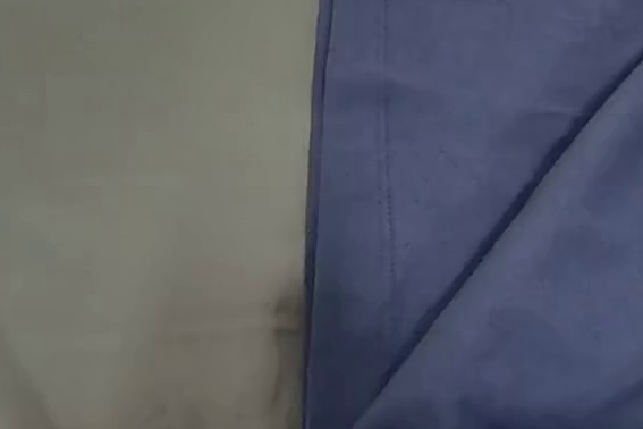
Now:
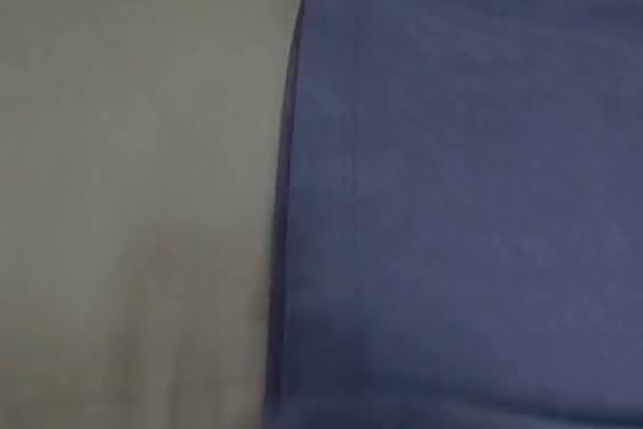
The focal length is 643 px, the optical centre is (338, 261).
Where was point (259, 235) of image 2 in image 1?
out of view
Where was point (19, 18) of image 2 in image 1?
out of view
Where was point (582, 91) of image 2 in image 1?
out of view
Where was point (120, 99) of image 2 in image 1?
out of view
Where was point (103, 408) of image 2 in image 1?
out of view
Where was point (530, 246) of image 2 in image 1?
out of view
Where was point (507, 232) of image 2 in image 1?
out of view
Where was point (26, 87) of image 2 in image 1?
out of view
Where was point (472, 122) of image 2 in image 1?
out of view
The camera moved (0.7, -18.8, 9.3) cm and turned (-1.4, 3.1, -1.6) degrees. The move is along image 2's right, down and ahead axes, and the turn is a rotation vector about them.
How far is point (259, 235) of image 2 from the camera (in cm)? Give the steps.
Same point in image 1: out of view, so can't triangulate
Depth ≈ 18.4 cm
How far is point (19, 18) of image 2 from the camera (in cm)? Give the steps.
Same point in image 1: out of view, so can't triangulate
Depth ≈ 22.1 cm
